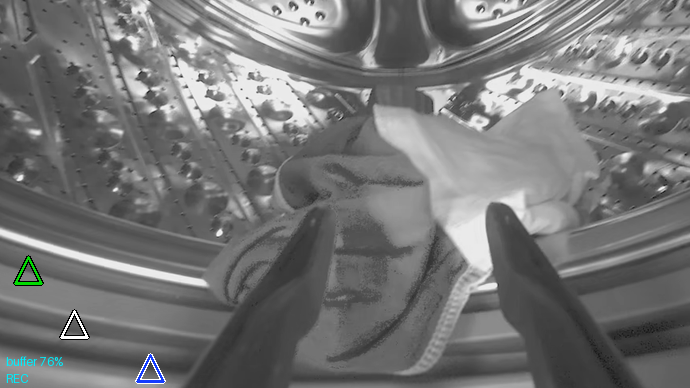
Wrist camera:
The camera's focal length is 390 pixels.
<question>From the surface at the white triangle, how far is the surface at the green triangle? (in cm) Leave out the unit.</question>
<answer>2.8</answer>
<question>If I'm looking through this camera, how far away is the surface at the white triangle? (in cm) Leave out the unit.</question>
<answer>15.3</answer>
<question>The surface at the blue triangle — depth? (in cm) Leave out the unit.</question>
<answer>14.9</answer>
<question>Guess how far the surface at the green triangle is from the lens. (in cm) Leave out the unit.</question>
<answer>16.1</answer>
